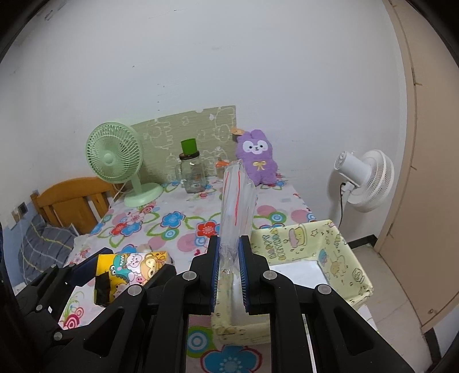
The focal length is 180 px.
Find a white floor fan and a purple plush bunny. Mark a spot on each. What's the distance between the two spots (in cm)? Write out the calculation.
White floor fan: pixel (364, 178), depth ≈ 56.5 cm
Purple plush bunny: pixel (258, 156), depth ≈ 60.0 cm
Gap across the image ≈ 45.9 cm
Depth gap = 60.0 − 56.5 = 3.5 cm
Straight-line distance = √(gap across the image² + depth gap²) = √(45.9² + 3.5²) = 46.0 cm
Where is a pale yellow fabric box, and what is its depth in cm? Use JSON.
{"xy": [338, 250], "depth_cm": 22.4}
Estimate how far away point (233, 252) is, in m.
0.132
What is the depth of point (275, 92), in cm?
59.5
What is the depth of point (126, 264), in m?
0.123
